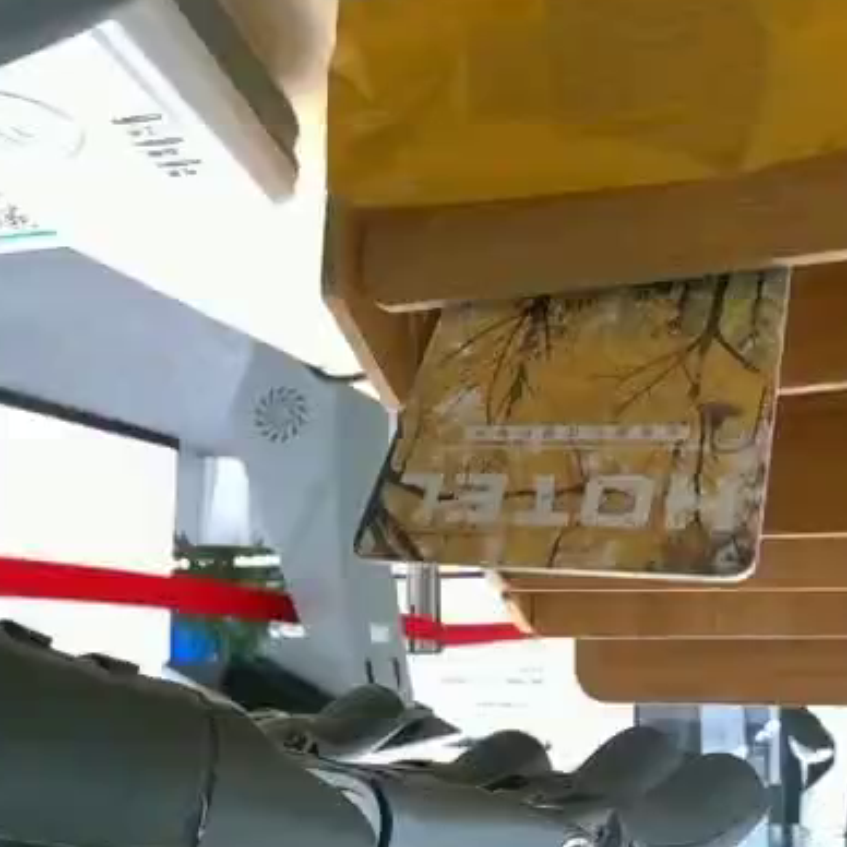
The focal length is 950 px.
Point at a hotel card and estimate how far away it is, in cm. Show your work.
Pixel: (581, 420)
Edges: (401, 416), (769, 423)
Span in the image = √((769 − 401)² + (423 − 416)²) = 368 px
Real span ≈ 5.5 cm
Distance = focal length × real span / span in the image = 950 × 5.5 / 368 = 14.2 cm
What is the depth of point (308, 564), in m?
1.454
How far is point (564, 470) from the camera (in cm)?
12.9
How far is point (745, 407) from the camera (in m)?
0.127
